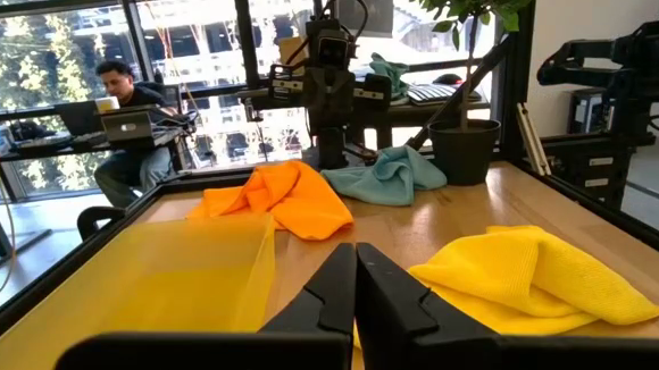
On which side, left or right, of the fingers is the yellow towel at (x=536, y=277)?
right

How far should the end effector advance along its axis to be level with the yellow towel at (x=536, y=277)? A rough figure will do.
about 20 centimeters

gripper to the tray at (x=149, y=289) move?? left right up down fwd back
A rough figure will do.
left: 22 centimeters, down: 20 centimeters and forward: 28 centimeters

